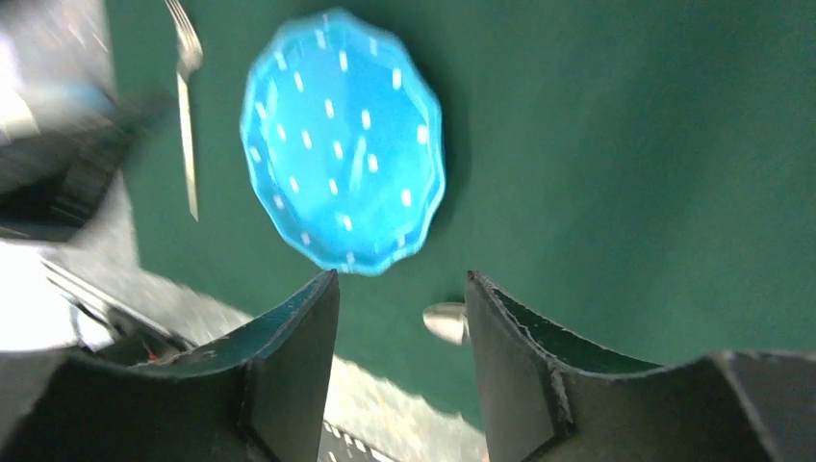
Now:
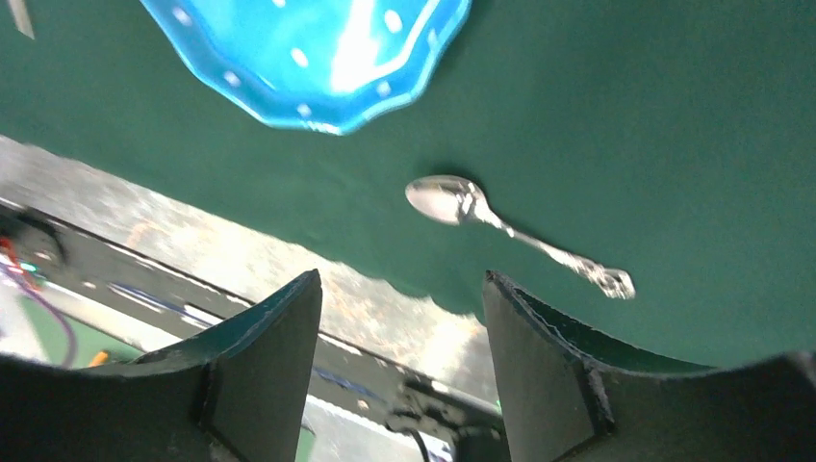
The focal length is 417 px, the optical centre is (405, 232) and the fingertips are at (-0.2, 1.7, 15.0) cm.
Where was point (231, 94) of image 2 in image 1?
[303, 249]
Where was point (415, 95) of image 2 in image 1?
[420, 245]
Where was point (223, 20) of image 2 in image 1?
[302, 202]
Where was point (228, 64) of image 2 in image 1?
[304, 230]
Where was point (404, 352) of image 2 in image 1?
out of view
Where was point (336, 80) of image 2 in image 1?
[371, 237]
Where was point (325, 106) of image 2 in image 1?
[364, 254]
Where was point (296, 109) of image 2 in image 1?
[345, 257]
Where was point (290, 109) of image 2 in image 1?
[341, 257]
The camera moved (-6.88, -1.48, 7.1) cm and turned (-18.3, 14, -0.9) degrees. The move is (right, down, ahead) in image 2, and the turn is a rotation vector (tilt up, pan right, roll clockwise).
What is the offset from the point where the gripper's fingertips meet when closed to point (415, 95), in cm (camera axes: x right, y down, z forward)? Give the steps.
Same point in image 1: (420, 245)
Lens distortion: small
With the camera's turn undone = (420, 245) rotated by (18.3, -14, 0.9) degrees = (315, 106)
Parallax in x = 315 - 415 = -100 px
Pixels from centre = 315 - 405 = -90 px
Depth = (focal length · move right - pixels from centre · move ahead) / parallax = (417 · (-6.88) - (-90) · 7.1) / (-100) = (-2868.96 - (-639)) / (-100) = -2229.96 / (-100) = 22.3 cm
Right of the camera = (x - centre x) · depth / focal length = (415 - 405) · 22.3 / 417 = 0.5 cm
Down from the camera = (y - centre y) · depth / focal length = (95 - 232) · 22.3 / 417 = -7.3 cm
From the fingertips = (right, down, depth) - fingertips = (0.5, -7.3, 22.3) - (-0.2, 1.7, 15.0) = (0.7, -9.0, 7.3) cm
Between the fingers? no
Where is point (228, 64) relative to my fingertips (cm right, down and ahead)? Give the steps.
Same point in image 1: (304, 230)
Lens distortion: small
With the camera's turn undone = (304, 230) rotated by (18.3, -14, 0.9) degrees = (177, 81)
Parallax in x = 177 - 228 = -51 px
Pixels from centre = 177 - 405 = -228 px
Depth = (focal length · move right - pixels from centre · move ahead) / parallax = (417 · (-6.88) - (-228) · 7.1) / (-51) = (-2868.96 - (-1618.8)) / (-51) = -1250.16 / (-51) = 24.5 cm
Right of the camera = (x - centre x) · depth / focal length = (228 - 405) · 24.5 / 417 = -10.4 cm
Down from the camera = (y - centre y) · depth / focal length = (64 - 232) · 24.5 / 417 = -9.9 cm
From the fingertips = (right, down, depth) - fingertips = (-10.4, -9.9, 24.5) - (-0.2, 1.7, 15.0) = (-10.2, -11.6, 9.5) cm
Between the fingers? no
